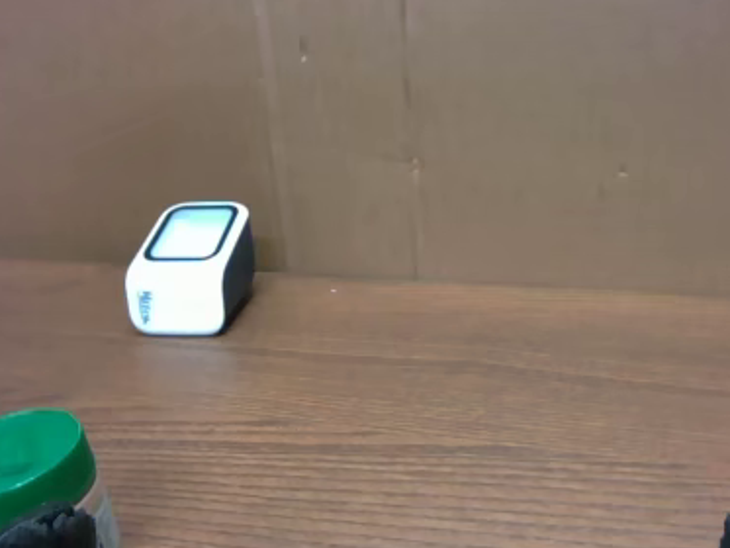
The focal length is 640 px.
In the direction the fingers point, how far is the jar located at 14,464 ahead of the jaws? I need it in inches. 5.9 in
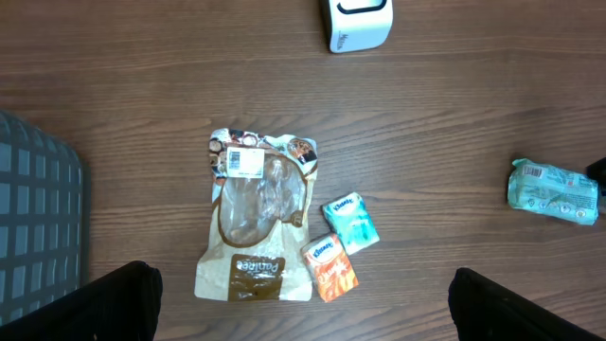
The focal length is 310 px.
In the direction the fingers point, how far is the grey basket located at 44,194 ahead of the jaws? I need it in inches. 7.8 in
